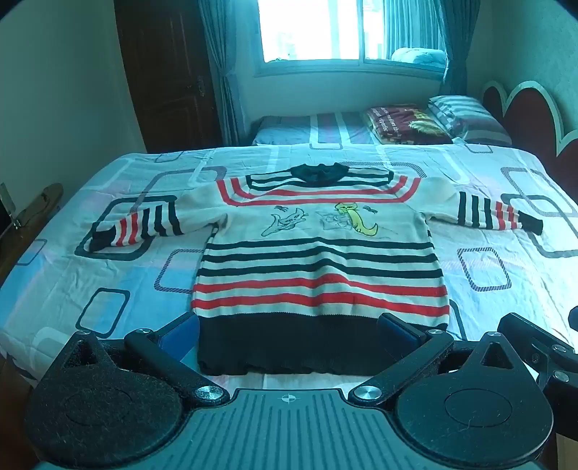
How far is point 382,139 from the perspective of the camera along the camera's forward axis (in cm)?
146.6

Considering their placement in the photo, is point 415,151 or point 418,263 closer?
point 418,263

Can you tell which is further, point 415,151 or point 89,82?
point 89,82

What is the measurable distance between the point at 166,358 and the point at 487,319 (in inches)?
17.81

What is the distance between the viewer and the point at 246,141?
204.7 cm

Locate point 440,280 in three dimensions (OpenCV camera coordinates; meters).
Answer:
(0.250, 0.049, 0.400)

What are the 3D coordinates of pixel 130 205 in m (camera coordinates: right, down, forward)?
(-0.459, -0.131, 0.660)

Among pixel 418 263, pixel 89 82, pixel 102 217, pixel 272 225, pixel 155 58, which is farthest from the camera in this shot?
pixel 155 58

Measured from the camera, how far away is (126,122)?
1884 mm

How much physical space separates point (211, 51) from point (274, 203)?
71.26 inches

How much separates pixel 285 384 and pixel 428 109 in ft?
7.157

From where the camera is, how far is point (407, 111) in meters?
1.599

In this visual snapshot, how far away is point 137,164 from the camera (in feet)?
2.743

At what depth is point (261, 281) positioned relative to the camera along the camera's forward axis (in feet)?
1.430

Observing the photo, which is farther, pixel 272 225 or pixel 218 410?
pixel 272 225

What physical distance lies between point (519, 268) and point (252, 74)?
216.3cm

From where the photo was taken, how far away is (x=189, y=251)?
20.01 inches

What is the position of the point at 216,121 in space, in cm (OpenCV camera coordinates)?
(-64.8, -111.9, 206.4)

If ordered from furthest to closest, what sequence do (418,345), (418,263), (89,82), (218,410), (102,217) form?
(89,82) → (102,217) → (418,263) → (418,345) → (218,410)

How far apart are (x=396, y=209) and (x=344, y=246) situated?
16.7 centimetres

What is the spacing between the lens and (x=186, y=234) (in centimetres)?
54.7

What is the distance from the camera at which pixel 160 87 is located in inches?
71.66

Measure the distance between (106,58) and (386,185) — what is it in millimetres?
2409
